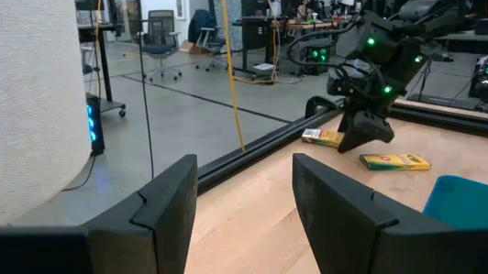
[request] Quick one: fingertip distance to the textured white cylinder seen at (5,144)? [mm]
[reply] 107
